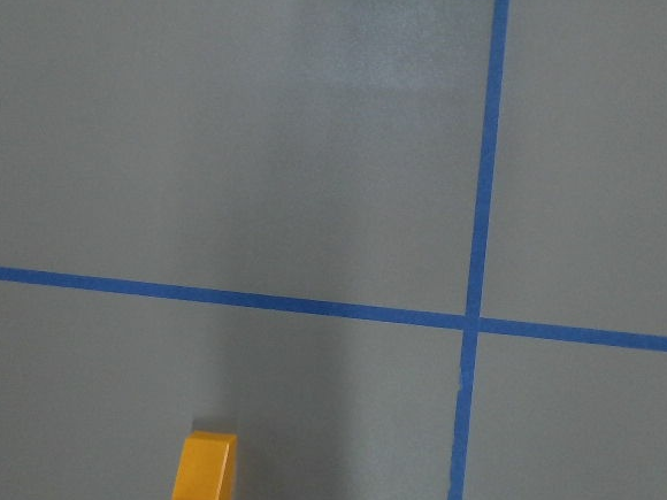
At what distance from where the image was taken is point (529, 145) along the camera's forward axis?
36.7cm

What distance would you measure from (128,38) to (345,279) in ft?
0.787

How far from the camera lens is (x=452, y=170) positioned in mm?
370

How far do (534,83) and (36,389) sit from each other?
417 millimetres

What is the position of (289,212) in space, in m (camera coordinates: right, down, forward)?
(-0.031, -0.027, 0.377)

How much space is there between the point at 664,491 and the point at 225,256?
0.334 meters

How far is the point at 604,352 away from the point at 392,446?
0.510 feet

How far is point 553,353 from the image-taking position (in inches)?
14.17

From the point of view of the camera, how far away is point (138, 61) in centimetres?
39.0

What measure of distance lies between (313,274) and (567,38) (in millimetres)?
239

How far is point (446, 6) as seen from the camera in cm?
37.5

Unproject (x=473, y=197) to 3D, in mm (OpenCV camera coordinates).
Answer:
(96, -36, 368)

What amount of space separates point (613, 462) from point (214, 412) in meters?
0.272

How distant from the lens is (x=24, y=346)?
0.387 metres

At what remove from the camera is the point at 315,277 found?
0.374m

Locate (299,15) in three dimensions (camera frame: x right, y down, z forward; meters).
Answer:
(-0.024, -0.169, 0.383)

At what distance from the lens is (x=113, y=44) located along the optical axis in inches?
15.43

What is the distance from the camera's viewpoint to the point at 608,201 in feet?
1.186
